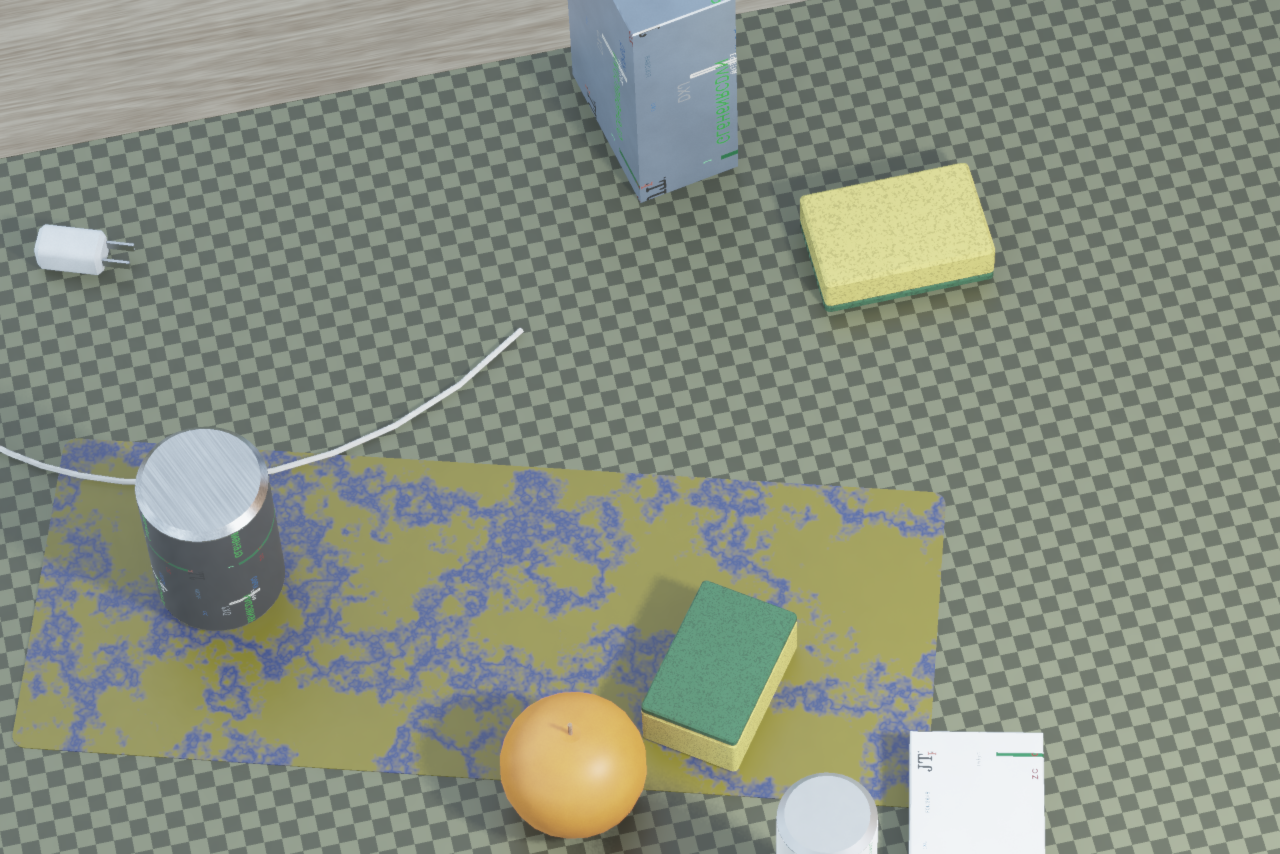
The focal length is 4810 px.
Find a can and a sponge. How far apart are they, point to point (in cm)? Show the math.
Can: at (210, 528), depth ≈ 264.2 cm
Sponge: at (719, 675), depth ≈ 266.8 cm
Difference across the image ≈ 29.2 cm
Depth difference = 266.8 − 264.2 = 2.6 cm
Total distance = √(difference across the image² + depth difference²) = √(29.2² + 2.6²) = 29.3 cm
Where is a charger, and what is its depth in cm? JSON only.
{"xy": [77, 250], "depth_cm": 284.7}
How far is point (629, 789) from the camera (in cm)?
261.9
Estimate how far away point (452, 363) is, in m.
2.825
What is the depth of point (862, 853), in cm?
251.0
